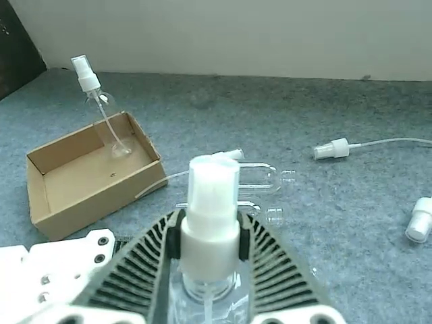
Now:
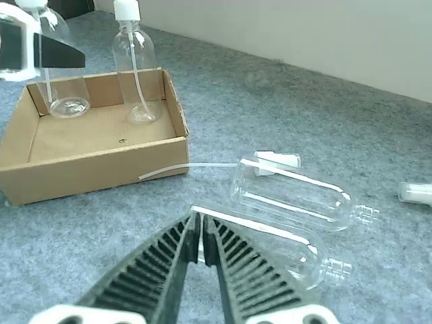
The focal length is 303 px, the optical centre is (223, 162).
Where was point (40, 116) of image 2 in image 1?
[42, 174]
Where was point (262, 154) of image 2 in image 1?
[215, 156]
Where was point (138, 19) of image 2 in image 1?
[98, 86]
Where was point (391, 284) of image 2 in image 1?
[313, 214]
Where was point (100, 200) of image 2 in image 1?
[112, 220]
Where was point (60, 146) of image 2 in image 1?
[67, 192]
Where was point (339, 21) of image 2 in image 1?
[248, 36]
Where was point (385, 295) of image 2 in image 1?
[310, 222]
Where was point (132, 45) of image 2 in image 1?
[100, 105]
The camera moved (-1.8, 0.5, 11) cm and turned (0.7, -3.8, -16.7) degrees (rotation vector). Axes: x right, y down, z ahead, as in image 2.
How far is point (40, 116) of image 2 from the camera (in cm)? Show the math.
In image 1: (42, 174)
Lens distortion: small
Without the rotation = (42, 174) rotated by (-0.7, 3.8, 16.7) degrees = (72, 129)
Disparity in x = 72 - 40 = 32 px
Pixels from centre = 72 - 223 = -151 px
Depth = (focal length * move right - pixels from centre * move ahead) / disparity = (303 * (-1.8) - (-151) * 11) / 32 = (-545.4 - (-1661)) / 32 = 1115.6 / 32 = 34.9 cm
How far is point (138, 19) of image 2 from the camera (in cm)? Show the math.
In image 1: (98, 86)
Lens distortion: small
Without the rotation = (98, 86) rotated by (-0.7, 3.8, 16.7) degrees = (147, 63)
Disparity in y = 63 - 19 = 44 px
Pixels from centre = 63 - 162 = -99 px
Depth = (focal length * move down - pixels from centre * move ahead) / disparity = (303 * 0.5 - (-99) * 11) / 44 = (151.5 - (-1089)) / 44 = 1240.5 / 44 = 28.2 cm
